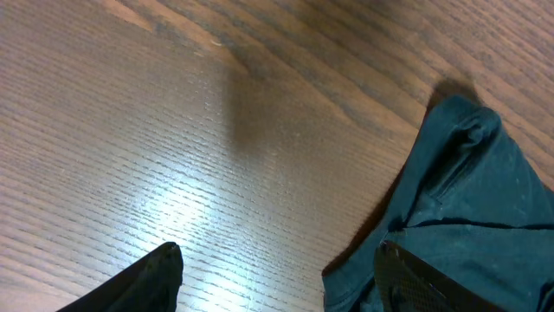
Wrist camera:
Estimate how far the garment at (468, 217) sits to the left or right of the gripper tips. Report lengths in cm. 14.5 right
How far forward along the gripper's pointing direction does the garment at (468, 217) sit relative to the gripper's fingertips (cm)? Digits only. 9.9
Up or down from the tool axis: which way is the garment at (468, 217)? down
